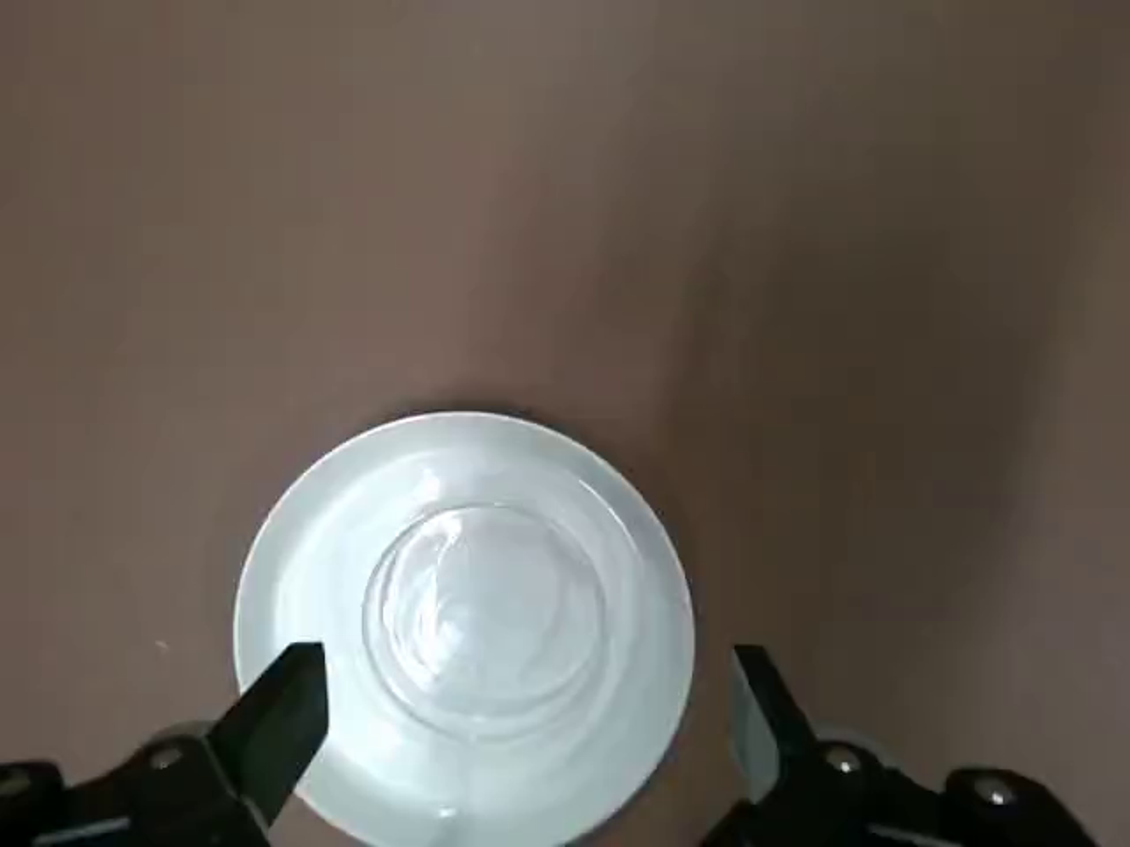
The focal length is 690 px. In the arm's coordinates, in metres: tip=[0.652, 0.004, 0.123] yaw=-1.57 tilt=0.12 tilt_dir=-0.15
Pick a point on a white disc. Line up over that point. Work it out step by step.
White disc: pixel (488, 583)
Where the gripper would land: (547, 555)
Error right in the picture ≈ -0.024 m
Error up in the picture ≈ -0.011 m
Picture right, in the arm's axes = (cos(yaw), sin(yaw)) = (cos(-1.57), sin(-1.57)) = (0.001, -1.000)
Picture up, in the arm's axes = (-sin(yaw), cos(yaw)) = (1.000, 0.001)
Move = error right × picture right + error up × picture up = -0.024 × (0.001, -1.000) + (-0.011) × (1.000, 0.001) = (-0.011, 0.024) m
Goal = tip + move = (0.652, 0.004) + (-0.011, 0.024) = (0.641, 0.028) m
Distance to move = √((-0.011)² + 0.024²) = 0.026 m
Lined up before moving (within 0.02 m)? 0.026 ≥ 0.02, so no
